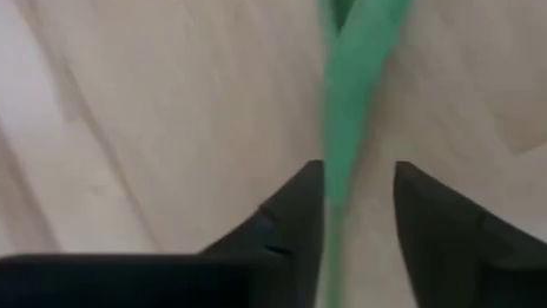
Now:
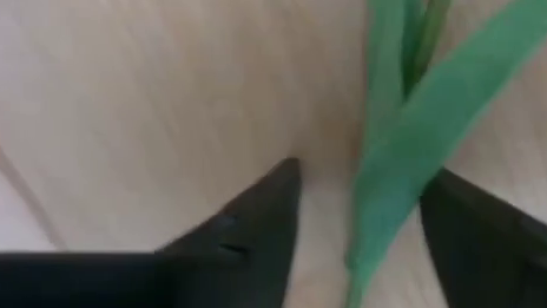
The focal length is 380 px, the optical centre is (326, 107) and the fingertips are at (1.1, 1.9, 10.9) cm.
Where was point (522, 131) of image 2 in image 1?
[456, 68]
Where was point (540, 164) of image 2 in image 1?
[474, 93]
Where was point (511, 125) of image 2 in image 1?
[446, 65]
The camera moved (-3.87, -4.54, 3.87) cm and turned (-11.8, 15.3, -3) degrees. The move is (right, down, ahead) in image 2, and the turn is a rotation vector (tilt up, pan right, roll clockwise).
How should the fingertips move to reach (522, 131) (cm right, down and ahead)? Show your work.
Same point in image 1: (456, 68)
Lens distortion: small
With the camera's turn undone = (456, 68) rotated by (11.8, -15.3, 3) degrees = (356, -6)
Parallax in x = 356 - 522 = -166 px
Pixels from centre = 356 - 326 = 30 px
Depth = (focal length · move right - pixels from centre · move ahead) / parallax = (380 · (-3.87) - 30 · 3.87) / (-166) = (-1470.6 - 116.1) / (-166) = -1586.7 / (-166) = 9.6 cm
Right of the camera = (x - centre x) · depth / focal length = (522 - 326) · 9.6 / 380 = 5.0 cm
Down from the camera = (y - centre y) · depth / focal length = (131 - 107) · 9.6 / 380 = 0.6 cm
From the fingertips = (right, down, depth) - fingertips = (5.0, 0.6, 9.6) - (1.1, 1.9, 10.9) = (3.9, -1.3, -1.3) cm
Between the fingers? maybe
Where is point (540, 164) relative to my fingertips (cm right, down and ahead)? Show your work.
Same point in image 1: (474, 93)
Lens distortion: small
With the camera's turn undone = (474, 93) rotated by (11.8, -15.3, 3) degrees = (370, 21)
Parallax in x = 370 - 540 = -170 px
Pixels from centre = 370 - 326 = 44 px
Depth = (focal length · move right - pixels from centre · move ahead) / parallax = (380 · (-3.87) - 44 · 3.87) / (-170) = (-1470.6 - 170.28) / (-170) = -1640.88 / (-170) = 9.7 cm
Right of the camera = (x - centre x) · depth / focal length = (540 - 326) · 9.7 / 380 = 5.5 cm
Down from the camera = (y - centre y) · depth / focal length = (164 - 107) · 9.7 / 380 = 1.5 cm
From the fingertips = (right, down, depth) - fingertips = (5.5, 1.5, 9.7) - (1.1, 1.9, 10.9) = (4.4, -0.4, -1.2) cm
Between the fingers? maybe
